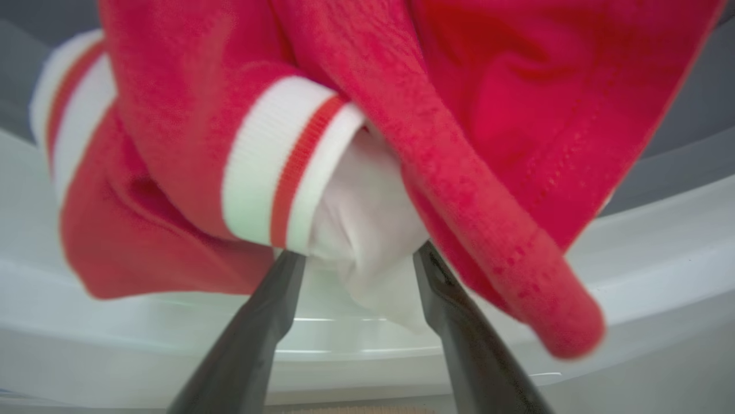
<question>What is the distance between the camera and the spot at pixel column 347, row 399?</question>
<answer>22 cm.</answer>
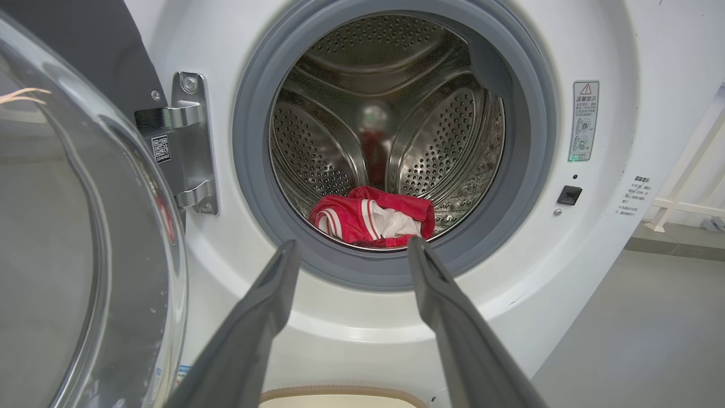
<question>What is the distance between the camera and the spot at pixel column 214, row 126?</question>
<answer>26 cm.</answer>
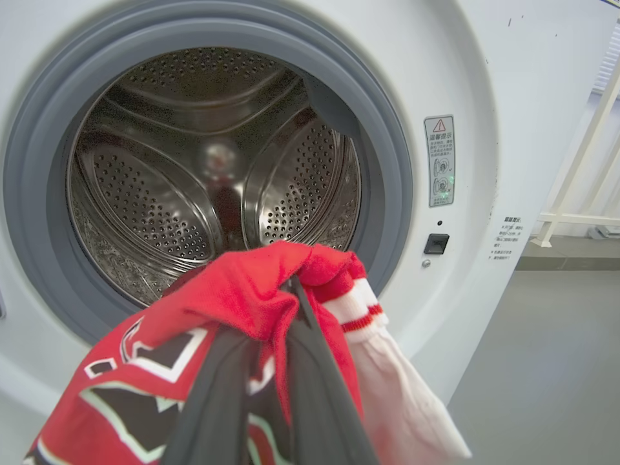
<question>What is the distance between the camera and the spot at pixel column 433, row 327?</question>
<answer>35 cm.</answer>
